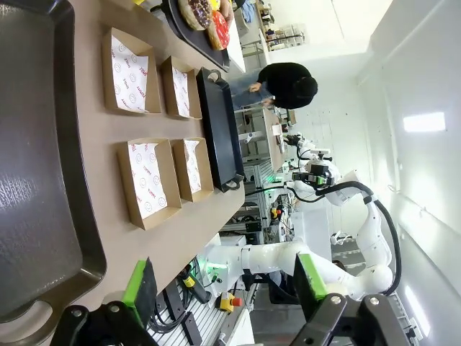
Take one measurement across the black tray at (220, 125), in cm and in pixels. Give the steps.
Real span ≈ 41.0 cm
Edges: (210, 71), (230, 188)
Span in the image = √((230 - 210)² + (188 - 71)²) = 119 px
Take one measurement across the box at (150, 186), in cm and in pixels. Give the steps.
Real span ≈ 15.3 cm
Edges: (141, 138), (158, 224)
Span in the image = √((158 - 141)² + (224 - 138)²) = 88 px
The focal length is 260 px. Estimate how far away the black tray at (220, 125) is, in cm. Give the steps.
Distance from the camera = focal length × real span / span in the image = 260 × 41.0 / 119 = 89.6 cm
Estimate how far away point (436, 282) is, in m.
2.095
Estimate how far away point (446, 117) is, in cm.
189.0
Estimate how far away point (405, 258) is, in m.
3.012
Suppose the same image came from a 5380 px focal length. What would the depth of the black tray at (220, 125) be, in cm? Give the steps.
Distance from the camera = focal length × real span / span in the image = 5380 × 41.0 / 119 = 1853.6 cm
